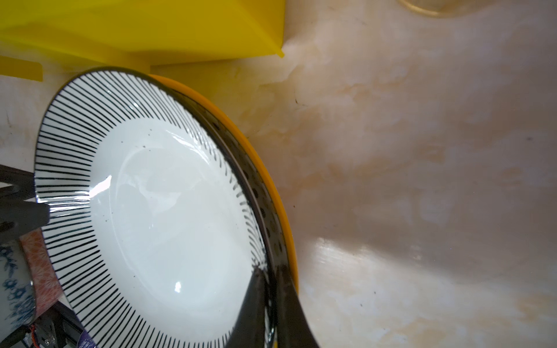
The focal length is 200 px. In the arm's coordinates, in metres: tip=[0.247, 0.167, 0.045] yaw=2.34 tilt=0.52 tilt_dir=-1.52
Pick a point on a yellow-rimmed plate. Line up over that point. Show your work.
Yellow-rimmed plate: at (286, 232)
Going straight down, the gripper lands at: (291, 239)
Gap right in the image: about 0.009 m, ignoring height (the point only appears left of the landing spot because of the viewpoint)
Gap up in the image: about 0.023 m
Image right, in the arm's axes = (cos(yaw), sin(yaw)) = (cos(2.34), sin(2.34)) = (-0.696, 0.718)
Image up, in the arm's axes = (-sin(yaw), cos(yaw)) = (-0.718, -0.696)
Move = gap right * image right + gap up * image up = 0.009 * (-0.696, 0.718) + 0.023 * (-0.718, -0.696) = (-0.023, -0.010) m
New position = tip + move = (0.247, 0.167) + (-0.023, -0.010) = (0.224, 0.157) m
Length of the move = sqrt((-0.023)^2 + (-0.010)^2) = 0.025 m
Already lined up (within 0.02 m)? 0.025 >= 0.02, so no
